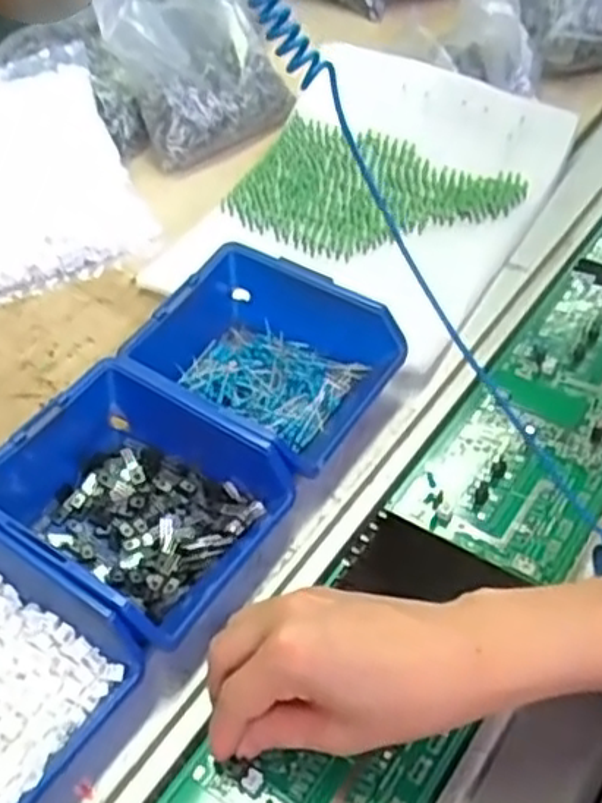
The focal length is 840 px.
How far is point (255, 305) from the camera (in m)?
0.466
